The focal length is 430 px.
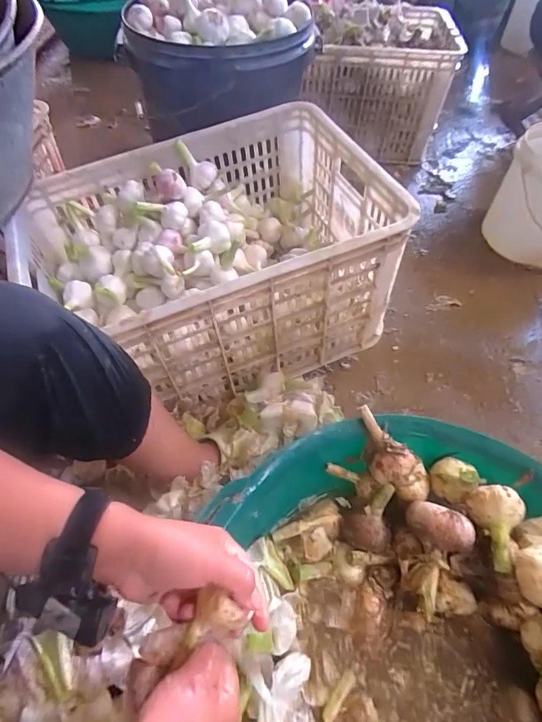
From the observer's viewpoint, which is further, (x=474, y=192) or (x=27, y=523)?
(x=474, y=192)

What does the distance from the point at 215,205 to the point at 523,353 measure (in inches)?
25.89

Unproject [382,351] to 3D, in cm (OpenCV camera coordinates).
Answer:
(21.9, -2.2, 85.5)

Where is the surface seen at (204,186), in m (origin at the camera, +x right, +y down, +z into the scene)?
(-0.114, -0.301, 0.712)

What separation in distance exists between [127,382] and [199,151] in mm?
460

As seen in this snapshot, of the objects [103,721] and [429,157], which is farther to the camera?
[429,157]

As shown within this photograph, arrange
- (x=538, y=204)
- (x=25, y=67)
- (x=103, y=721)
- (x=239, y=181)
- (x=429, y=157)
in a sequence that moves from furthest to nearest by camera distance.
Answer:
(x=429, y=157), (x=538, y=204), (x=239, y=181), (x=25, y=67), (x=103, y=721)

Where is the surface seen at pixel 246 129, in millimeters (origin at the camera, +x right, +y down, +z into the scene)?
(-43, -398, 708)

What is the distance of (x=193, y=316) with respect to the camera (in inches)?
20.91

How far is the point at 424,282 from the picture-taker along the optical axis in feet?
3.104

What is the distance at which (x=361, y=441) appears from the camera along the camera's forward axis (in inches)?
22.71

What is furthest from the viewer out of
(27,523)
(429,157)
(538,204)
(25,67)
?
(429,157)

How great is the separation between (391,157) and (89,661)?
1275 millimetres

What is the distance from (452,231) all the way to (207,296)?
2.648 ft

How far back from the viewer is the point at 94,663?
359mm

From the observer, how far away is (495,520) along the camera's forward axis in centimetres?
52.0

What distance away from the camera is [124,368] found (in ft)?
1.512

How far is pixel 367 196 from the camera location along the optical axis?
2.107 feet

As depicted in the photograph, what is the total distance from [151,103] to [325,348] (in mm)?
640

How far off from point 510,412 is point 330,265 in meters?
0.479

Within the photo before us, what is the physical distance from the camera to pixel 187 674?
0.976ft

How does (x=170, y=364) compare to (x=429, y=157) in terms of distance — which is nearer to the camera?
(x=170, y=364)

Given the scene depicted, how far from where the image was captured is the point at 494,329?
893 mm
